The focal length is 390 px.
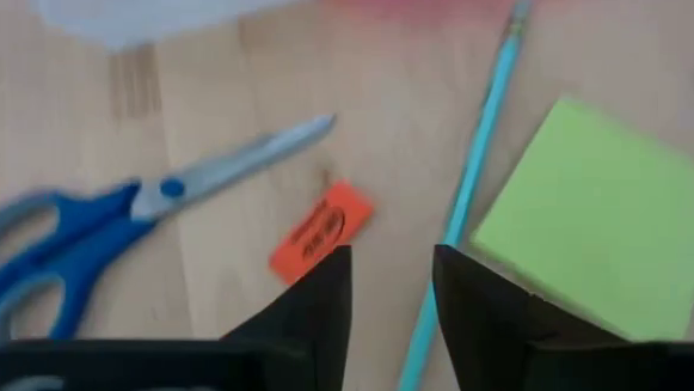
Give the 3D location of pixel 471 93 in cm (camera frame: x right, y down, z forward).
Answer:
(5.5, -4.5, 16.9)

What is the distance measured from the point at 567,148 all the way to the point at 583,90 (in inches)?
1.26

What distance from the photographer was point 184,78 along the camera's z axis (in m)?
0.19

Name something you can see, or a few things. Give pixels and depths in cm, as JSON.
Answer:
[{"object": "small orange eraser", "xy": [320, 232], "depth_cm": 16.2}]

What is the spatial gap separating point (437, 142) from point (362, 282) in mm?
68

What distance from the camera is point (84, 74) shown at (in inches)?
7.87

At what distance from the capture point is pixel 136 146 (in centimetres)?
18.8

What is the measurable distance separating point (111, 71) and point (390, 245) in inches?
6.51

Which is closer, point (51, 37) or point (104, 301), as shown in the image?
point (104, 301)

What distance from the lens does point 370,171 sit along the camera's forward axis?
170 mm

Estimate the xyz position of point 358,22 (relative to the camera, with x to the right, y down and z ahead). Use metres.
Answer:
(0.006, -0.082, 0.183)

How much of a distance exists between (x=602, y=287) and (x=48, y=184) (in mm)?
246

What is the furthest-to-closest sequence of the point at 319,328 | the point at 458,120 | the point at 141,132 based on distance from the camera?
the point at 141,132 → the point at 458,120 → the point at 319,328

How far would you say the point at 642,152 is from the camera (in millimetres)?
148

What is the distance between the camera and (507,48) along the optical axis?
169 millimetres

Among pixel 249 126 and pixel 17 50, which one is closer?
pixel 249 126

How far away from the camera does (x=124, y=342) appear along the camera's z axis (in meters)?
0.04

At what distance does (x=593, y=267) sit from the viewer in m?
0.14
